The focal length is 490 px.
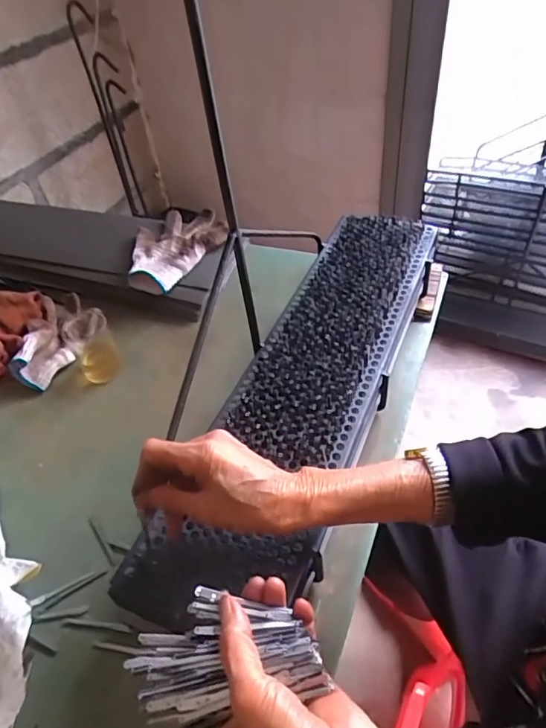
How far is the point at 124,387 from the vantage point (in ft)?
2.182

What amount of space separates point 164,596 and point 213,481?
0.405 feet

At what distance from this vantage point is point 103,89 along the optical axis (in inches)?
48.22

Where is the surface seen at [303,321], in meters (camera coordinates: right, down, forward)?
(0.037, -0.051, 0.588)

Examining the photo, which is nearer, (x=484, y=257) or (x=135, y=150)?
(x=484, y=257)

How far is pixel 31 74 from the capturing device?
3.819 ft

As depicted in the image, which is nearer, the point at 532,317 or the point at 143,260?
the point at 143,260

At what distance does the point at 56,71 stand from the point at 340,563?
1.290 metres

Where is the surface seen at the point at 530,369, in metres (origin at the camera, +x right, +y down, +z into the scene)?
(0.742, 0.016, 1.419)

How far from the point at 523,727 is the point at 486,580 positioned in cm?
12.5

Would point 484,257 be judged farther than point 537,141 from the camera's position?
Yes

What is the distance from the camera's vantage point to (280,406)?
504mm

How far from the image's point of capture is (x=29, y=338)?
0.675 meters

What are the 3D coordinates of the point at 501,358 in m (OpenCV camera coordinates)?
(0.677, -0.017, 1.460)

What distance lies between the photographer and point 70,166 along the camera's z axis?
141.1 cm

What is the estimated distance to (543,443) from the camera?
383 millimetres

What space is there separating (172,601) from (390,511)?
7.58 inches

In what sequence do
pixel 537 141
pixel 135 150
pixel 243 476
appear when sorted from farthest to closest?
pixel 135 150
pixel 537 141
pixel 243 476

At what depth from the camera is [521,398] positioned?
1.376 metres

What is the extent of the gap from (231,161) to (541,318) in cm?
127.5

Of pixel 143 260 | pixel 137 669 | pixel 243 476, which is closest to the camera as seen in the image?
pixel 137 669

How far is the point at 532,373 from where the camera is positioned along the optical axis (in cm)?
141.1

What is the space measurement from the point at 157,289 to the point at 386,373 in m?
0.375
